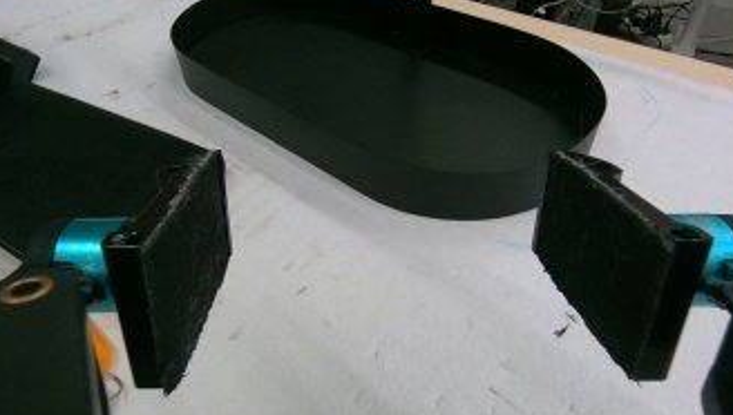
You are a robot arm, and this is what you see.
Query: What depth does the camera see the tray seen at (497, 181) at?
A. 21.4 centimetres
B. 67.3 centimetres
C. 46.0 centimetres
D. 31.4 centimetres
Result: A
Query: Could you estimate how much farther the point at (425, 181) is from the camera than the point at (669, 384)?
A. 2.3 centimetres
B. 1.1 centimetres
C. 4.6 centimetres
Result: C
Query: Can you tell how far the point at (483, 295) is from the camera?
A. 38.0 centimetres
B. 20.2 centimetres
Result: B
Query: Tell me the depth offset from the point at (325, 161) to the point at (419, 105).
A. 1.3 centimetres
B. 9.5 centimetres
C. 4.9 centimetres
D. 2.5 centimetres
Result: C
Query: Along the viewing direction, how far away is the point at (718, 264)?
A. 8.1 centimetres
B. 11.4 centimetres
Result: A
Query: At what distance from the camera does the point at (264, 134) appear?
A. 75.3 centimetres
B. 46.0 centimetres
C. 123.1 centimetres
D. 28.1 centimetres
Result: D
